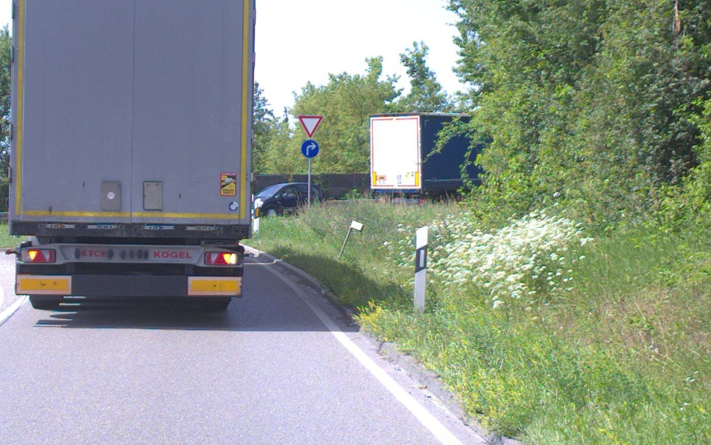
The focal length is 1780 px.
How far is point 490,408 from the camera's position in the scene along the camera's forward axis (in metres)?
10.5

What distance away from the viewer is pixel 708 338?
53.3 feet

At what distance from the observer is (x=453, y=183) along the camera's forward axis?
6866 cm

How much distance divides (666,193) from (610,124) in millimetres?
4624

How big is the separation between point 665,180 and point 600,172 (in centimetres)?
591

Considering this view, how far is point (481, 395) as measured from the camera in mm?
11458

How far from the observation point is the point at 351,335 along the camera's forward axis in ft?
61.6

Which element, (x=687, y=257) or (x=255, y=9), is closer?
(x=255, y=9)

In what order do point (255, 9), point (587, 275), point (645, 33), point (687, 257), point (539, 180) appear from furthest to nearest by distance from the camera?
point (539, 180) → point (645, 33) → point (587, 275) → point (687, 257) → point (255, 9)

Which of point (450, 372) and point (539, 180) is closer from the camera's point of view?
point (450, 372)

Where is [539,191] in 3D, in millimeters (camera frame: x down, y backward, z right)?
(-575, -32952, 3402)

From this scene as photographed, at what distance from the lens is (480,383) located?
39.0 feet

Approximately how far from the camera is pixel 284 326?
64.7ft

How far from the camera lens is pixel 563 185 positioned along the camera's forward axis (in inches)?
1260

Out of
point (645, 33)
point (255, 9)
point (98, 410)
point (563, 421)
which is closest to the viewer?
point (563, 421)

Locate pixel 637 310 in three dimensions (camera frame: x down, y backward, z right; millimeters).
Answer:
(907, -18656, 2944)

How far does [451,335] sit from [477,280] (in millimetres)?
8236

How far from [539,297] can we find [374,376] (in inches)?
282

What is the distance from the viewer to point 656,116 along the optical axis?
2294 centimetres

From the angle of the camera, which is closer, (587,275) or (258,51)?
(258,51)

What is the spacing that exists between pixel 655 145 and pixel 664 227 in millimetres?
1818

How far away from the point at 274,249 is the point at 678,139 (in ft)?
50.0

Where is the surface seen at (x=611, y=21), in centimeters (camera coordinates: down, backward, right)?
(-325, -2904, 416)
